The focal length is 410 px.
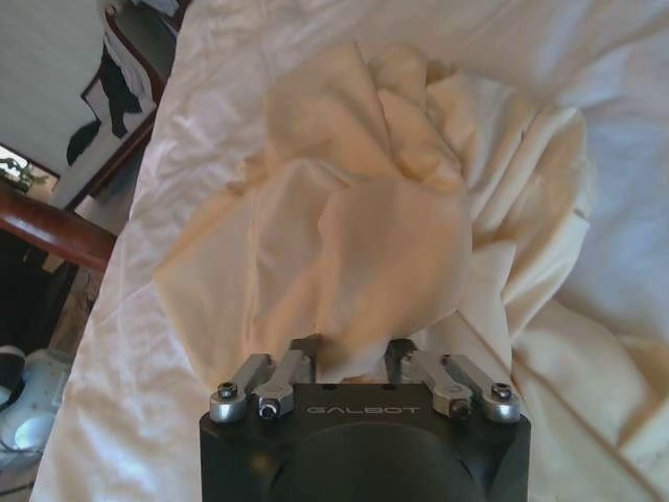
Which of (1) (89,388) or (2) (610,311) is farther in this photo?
(1) (89,388)

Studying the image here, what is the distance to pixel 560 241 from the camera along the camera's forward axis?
21.4 centimetres

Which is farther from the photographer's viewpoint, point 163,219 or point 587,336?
point 163,219

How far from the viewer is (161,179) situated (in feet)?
2.43

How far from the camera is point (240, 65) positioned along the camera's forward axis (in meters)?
0.73

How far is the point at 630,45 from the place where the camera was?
266 millimetres

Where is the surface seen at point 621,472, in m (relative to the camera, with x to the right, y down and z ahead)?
(0.128, 0.095, 0.177)

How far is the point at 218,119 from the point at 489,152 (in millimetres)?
556

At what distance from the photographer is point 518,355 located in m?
0.21

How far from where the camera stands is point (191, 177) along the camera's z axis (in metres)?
0.65

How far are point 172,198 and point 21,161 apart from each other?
4522 mm

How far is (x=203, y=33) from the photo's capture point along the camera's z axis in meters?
1.16

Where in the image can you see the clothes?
(366, 209)

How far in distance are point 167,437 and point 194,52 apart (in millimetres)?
1055

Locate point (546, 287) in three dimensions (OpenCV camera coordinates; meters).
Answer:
(0.114, 0.017, 0.214)

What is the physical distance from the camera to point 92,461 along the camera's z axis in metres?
0.43

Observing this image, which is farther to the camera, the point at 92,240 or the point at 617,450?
the point at 92,240

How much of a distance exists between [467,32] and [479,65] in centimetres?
5.3
